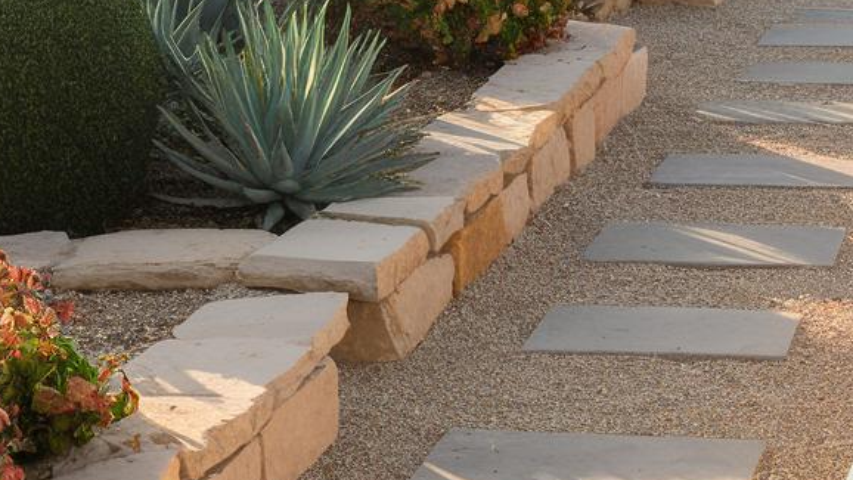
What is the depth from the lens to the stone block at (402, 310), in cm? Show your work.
Edge pixels: (336, 351), (453, 290)
True span across the view ≈ 30.1 cm
Apparent span = √((453 - 336)² + (351 - 290)²) = 132 px
Focal length ≈ 1910 px
Distance = focal length · true span / apparent span = 1910 · 30.1 / 132 = 435.5 cm
